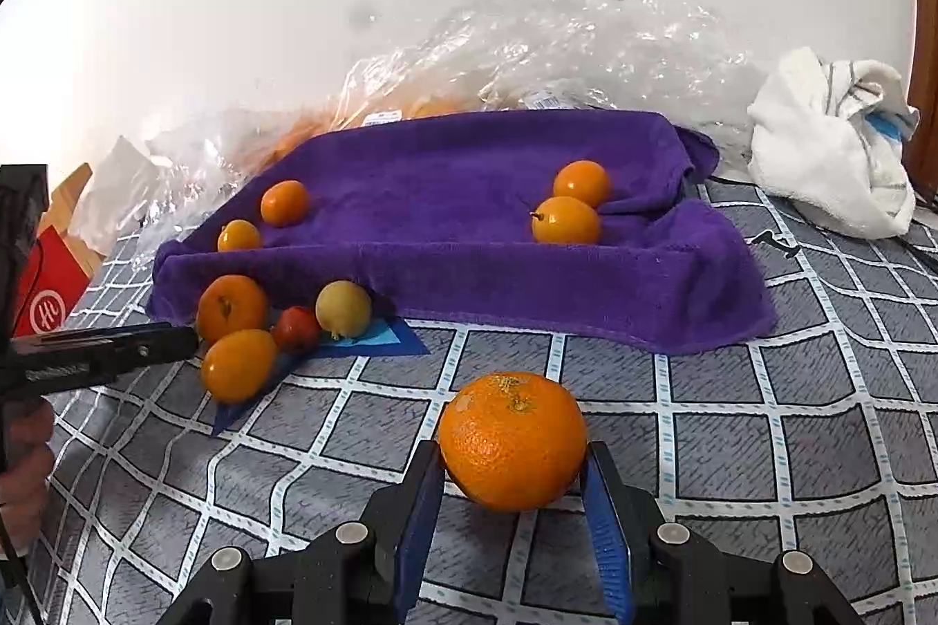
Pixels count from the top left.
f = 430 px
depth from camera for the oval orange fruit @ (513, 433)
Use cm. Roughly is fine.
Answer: 10 cm, roughly.
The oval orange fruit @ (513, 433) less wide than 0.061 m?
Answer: yes
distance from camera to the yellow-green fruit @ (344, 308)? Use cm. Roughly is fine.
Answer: Around 18 cm.
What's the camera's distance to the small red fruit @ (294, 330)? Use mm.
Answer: About 183 mm from the camera.
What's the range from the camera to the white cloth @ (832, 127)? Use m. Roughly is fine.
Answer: It's 0.18 m away.
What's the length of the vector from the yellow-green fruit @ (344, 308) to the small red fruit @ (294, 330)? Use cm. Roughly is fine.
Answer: That's roughly 3 cm.
